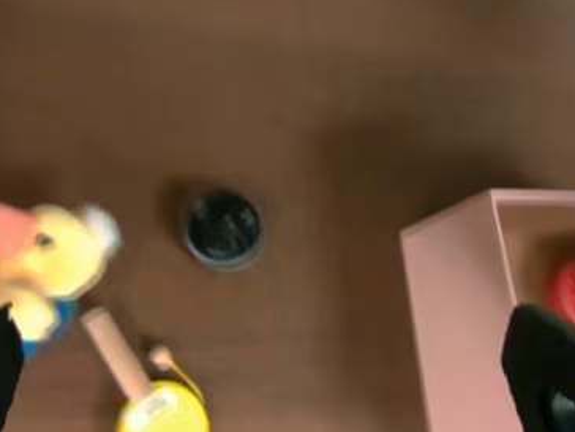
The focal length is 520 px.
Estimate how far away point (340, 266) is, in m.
0.367
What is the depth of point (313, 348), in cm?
34.0
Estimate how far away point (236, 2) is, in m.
0.437
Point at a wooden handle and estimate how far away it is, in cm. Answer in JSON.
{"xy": [100, 325], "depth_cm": 30.4}
